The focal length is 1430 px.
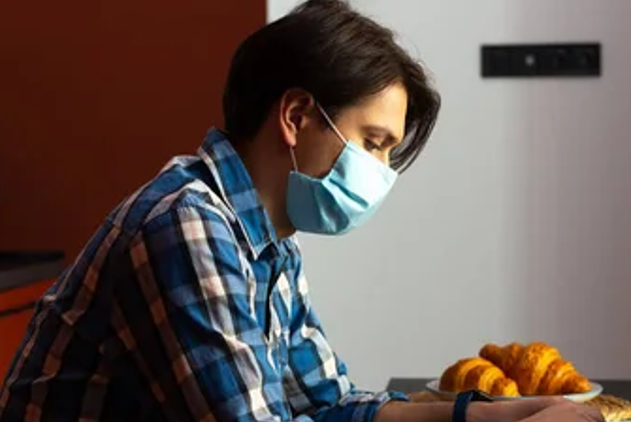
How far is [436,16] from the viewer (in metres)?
3.72

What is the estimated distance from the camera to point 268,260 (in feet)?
5.33

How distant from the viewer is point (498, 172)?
371cm

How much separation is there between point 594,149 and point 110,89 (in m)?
1.29

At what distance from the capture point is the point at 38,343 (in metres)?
1.50

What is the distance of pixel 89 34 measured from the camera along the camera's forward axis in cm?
383

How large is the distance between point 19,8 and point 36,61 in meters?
0.15

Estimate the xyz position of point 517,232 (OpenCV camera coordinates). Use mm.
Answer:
(527, 56, 3710)

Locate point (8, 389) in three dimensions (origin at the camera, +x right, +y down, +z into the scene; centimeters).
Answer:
(-32, 19, 152)

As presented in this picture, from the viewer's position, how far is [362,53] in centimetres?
160

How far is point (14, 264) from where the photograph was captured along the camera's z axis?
3.49 metres

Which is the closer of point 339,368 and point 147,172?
point 339,368

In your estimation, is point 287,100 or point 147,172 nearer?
point 287,100

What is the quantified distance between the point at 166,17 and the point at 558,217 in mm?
1158

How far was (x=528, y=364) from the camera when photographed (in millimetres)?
1916

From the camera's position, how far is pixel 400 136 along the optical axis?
1.69 m

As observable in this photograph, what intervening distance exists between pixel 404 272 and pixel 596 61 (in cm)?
74

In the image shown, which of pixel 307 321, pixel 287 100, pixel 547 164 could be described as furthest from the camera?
pixel 547 164

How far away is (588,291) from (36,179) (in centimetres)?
149

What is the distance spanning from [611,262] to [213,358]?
98.1 inches

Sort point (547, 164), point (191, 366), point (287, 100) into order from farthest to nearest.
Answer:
point (547, 164) > point (287, 100) > point (191, 366)

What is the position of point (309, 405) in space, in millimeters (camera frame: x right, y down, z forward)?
(-7, 252, 1840)
